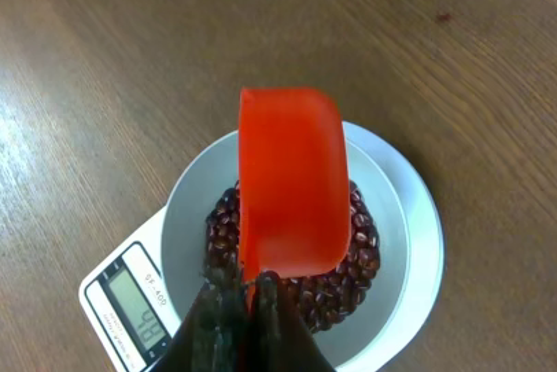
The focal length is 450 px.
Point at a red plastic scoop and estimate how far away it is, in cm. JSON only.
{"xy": [292, 153], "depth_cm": 11.5}
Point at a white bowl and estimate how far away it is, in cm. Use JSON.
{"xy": [207, 177], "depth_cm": 24.5}
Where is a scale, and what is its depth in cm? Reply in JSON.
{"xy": [135, 320], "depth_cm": 28.5}
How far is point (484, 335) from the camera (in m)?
0.253
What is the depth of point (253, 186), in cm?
11.2
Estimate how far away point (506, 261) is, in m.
0.261
